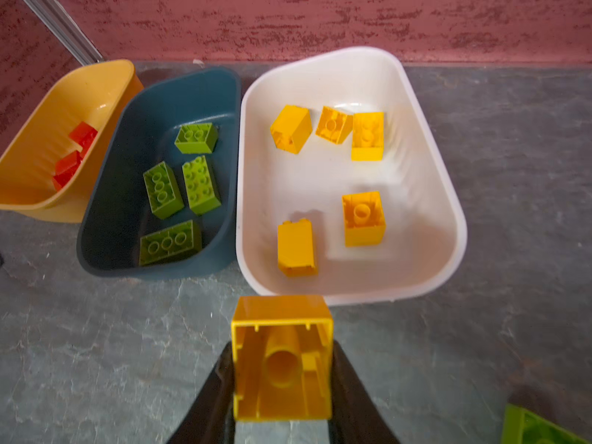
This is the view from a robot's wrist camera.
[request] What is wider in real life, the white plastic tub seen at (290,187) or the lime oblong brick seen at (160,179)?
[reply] white plastic tub
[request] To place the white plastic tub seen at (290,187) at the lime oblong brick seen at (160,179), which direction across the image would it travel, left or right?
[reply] left
